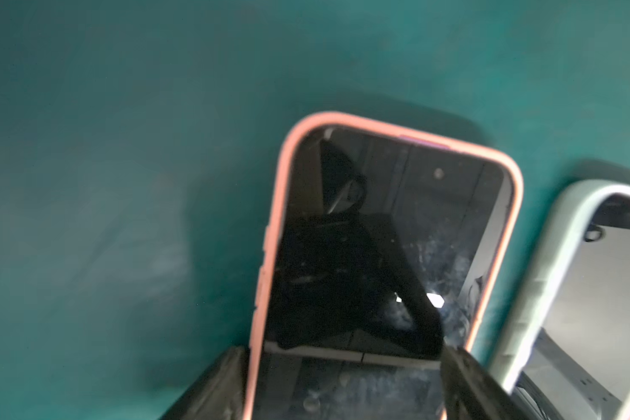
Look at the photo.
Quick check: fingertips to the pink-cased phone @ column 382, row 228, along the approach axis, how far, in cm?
roughly 1.1 centimeters
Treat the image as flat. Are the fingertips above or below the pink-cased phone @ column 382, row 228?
below
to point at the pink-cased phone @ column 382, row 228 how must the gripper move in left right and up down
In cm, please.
right: 1.1 centimeters, up: 4.3 centimeters
